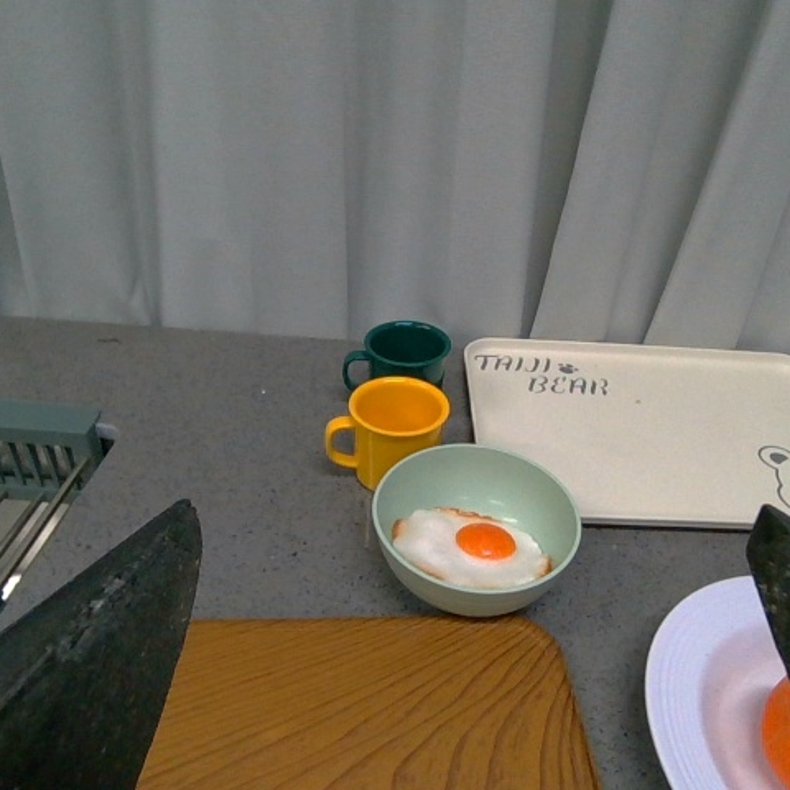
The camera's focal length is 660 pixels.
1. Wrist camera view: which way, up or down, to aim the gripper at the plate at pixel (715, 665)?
down
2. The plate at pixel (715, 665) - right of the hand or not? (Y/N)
Y
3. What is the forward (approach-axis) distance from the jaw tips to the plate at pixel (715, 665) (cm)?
17.1
